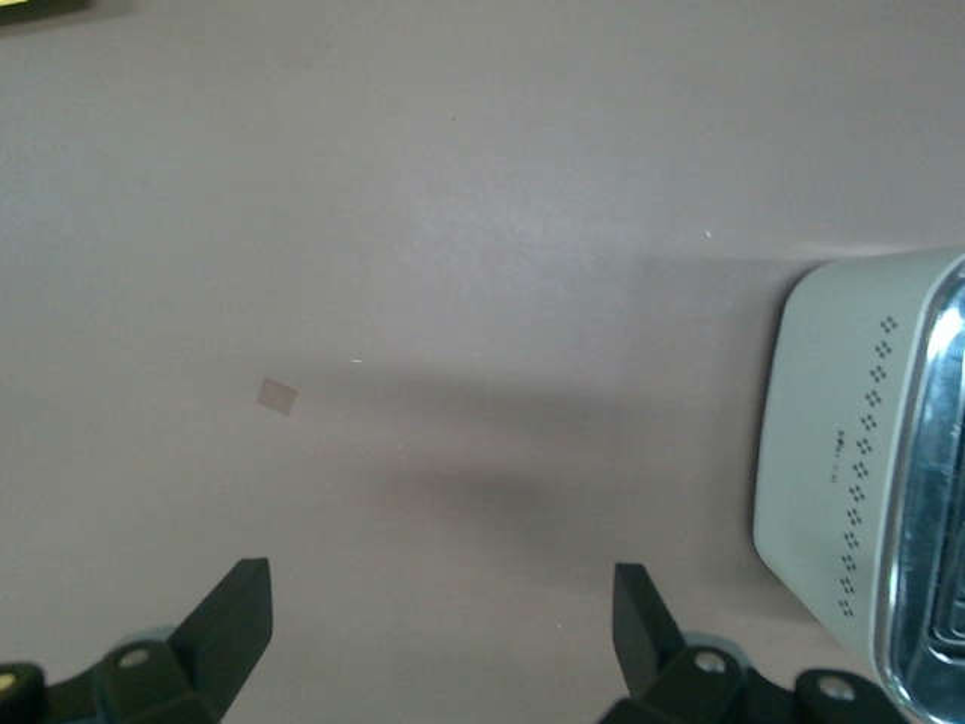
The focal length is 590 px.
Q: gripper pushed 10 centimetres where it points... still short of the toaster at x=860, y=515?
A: yes
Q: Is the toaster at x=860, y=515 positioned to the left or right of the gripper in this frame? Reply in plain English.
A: Should be right.
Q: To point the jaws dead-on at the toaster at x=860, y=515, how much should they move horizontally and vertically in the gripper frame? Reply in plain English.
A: The gripper should go 21.5 centimetres right and 3.9 centimetres down.
